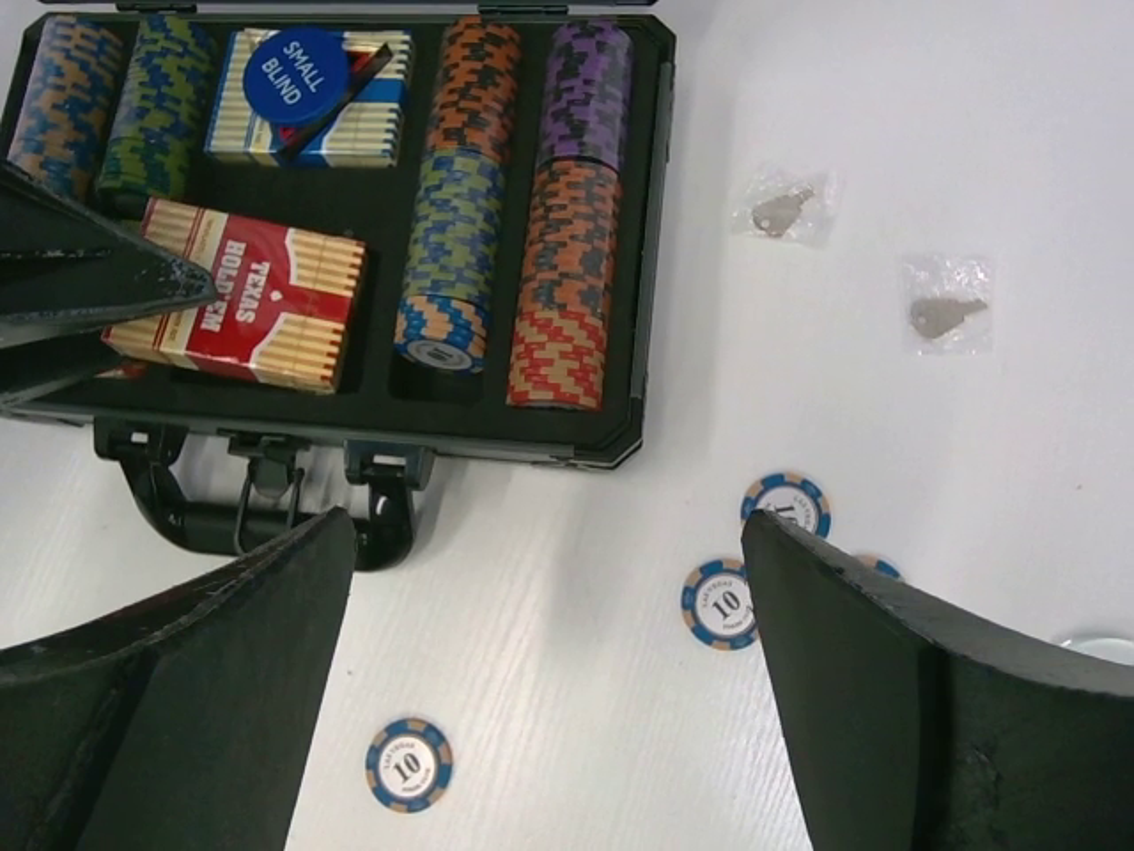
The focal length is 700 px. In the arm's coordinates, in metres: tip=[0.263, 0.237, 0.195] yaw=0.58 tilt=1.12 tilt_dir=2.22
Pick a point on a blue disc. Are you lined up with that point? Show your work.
Blue disc: at (296, 75)
Spot straight below the gripper: (603, 569)
Offset right in the image ≈ -0.129 m
Offset up in the image ≈ 0.210 m
Image right, in the arm's axes = (cos(yaw), sin(yaw)) = (cos(0.58), sin(0.58)) = (0.836, 0.548)
Image up, in the arm's axes = (-sin(yaw), cos(yaw)) = (-0.548, 0.836)
Move = offset right × image right + offset up × image up = -0.129 × (0.836, 0.548) + 0.210 × (-0.548, 0.836) = (-0.223, 0.105) m
Target = tip + move = (0.263, 0.237) + (-0.223, 0.105) = (0.040, 0.342) m
Distance to move = √((-0.223)² + 0.105²) = 0.246 m
Lined up (within 0.02 m)? 0.246 ≥ 0.02, so no
